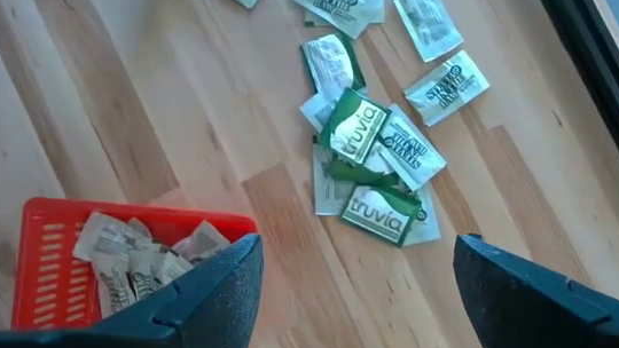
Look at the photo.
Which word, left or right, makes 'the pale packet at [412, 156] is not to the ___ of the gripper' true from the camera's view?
left
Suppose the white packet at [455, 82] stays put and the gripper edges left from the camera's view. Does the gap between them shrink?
no
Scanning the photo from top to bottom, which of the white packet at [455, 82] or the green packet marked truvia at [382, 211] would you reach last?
the green packet marked truvia
